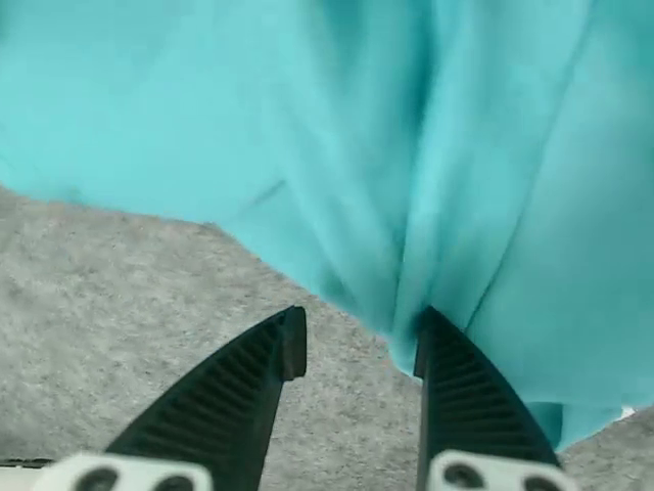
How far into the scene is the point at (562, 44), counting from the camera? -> 10.8 centimetres
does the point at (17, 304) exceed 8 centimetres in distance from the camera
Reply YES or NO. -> YES
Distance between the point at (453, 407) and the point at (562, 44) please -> 8.6 centimetres
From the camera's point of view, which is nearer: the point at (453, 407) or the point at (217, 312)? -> the point at (453, 407)
